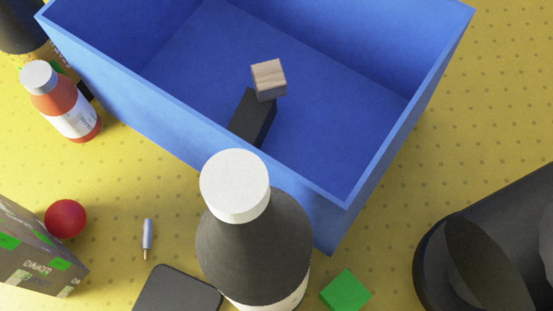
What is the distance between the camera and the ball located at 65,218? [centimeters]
About 49.1 cm from the camera.

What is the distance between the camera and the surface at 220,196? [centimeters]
About 21.8 cm from the camera.

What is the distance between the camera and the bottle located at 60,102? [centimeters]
About 48.8 cm from the camera.

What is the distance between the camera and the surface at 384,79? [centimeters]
About 56.0 cm from the camera.

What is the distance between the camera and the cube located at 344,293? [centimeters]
About 46.0 cm from the camera.

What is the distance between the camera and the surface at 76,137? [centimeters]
About 54.7 cm from the camera.

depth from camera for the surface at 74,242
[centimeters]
52.0 cm, roughly.

